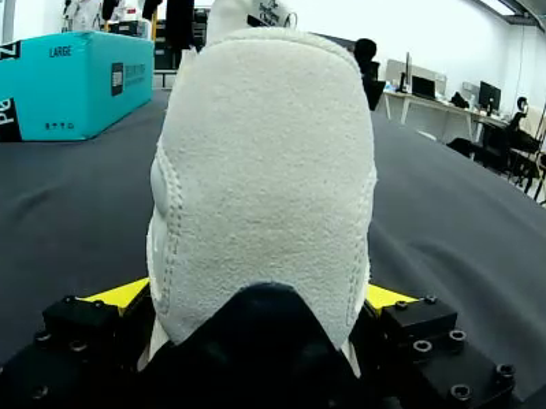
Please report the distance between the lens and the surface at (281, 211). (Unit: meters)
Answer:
0.065
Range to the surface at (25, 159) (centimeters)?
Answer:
25.7
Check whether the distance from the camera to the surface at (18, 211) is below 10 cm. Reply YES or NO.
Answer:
NO
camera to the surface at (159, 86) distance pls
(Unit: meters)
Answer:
2.908
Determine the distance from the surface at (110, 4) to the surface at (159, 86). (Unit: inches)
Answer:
48.4
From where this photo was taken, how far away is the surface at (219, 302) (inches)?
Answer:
2.7
